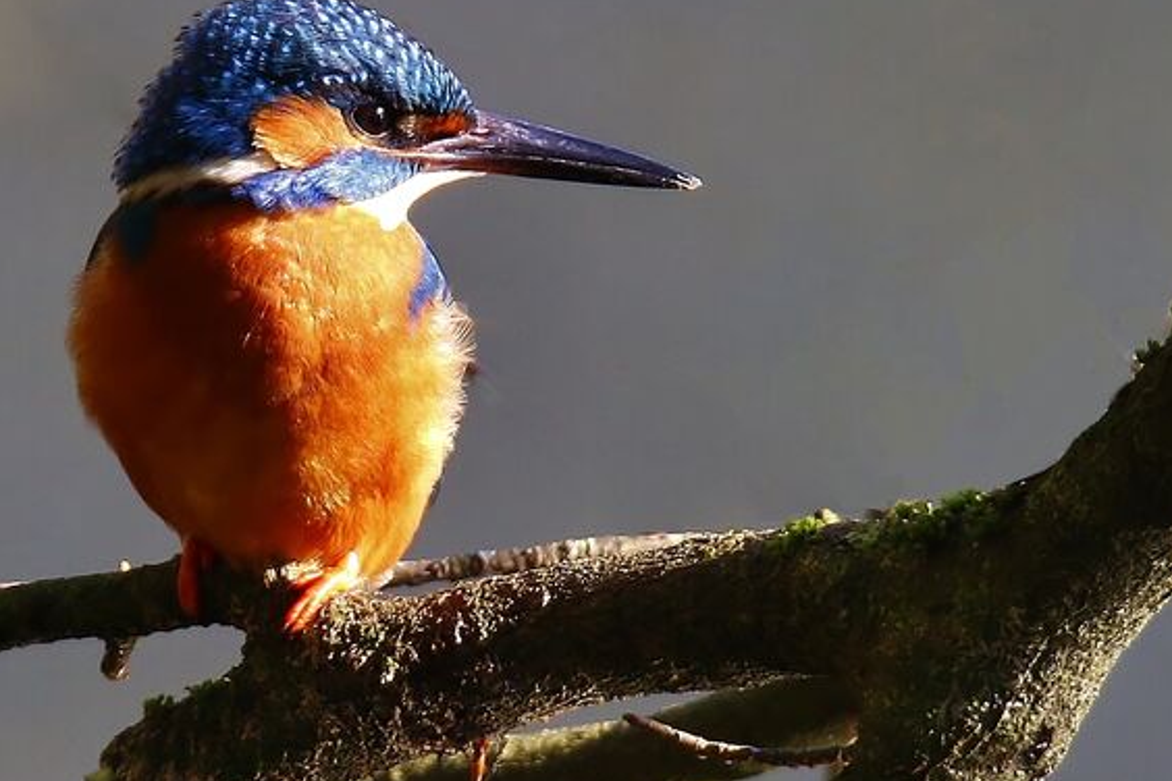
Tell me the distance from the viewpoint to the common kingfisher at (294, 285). about 0.447 m
